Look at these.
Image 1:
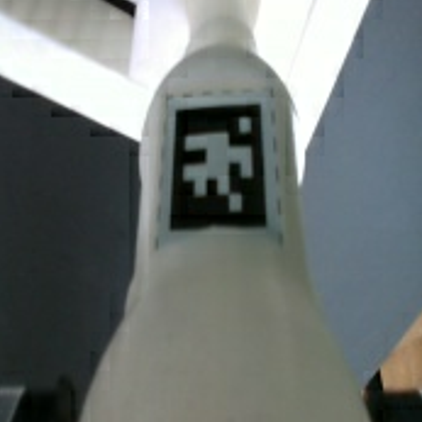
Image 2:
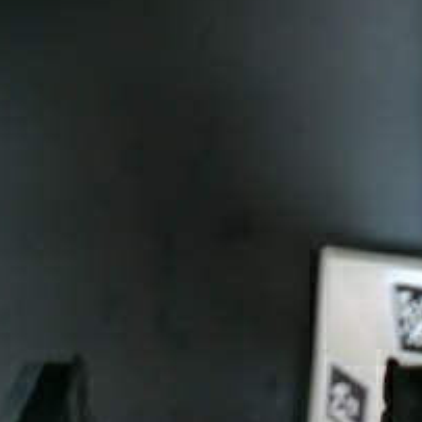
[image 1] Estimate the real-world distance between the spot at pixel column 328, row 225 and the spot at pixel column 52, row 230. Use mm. 194 millimeters
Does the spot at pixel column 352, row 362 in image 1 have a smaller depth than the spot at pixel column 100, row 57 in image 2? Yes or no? no
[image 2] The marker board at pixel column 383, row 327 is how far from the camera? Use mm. 167 millimeters
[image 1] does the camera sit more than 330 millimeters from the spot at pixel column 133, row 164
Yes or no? no
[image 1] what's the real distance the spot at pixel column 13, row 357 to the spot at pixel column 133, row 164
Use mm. 184 millimeters
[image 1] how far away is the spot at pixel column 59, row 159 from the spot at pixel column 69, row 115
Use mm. 23 millimeters
